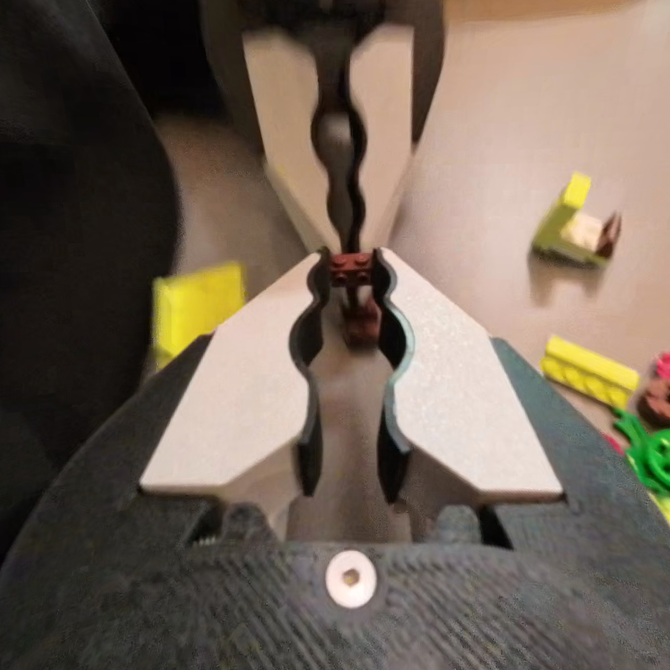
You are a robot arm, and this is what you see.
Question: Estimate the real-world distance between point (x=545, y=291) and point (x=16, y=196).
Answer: It comes to 0.231 m.

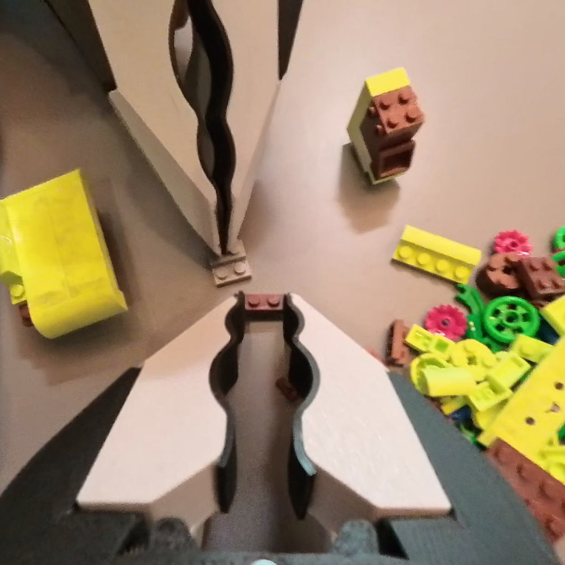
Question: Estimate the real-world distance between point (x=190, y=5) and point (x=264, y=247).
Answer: It comes to 0.087 m.

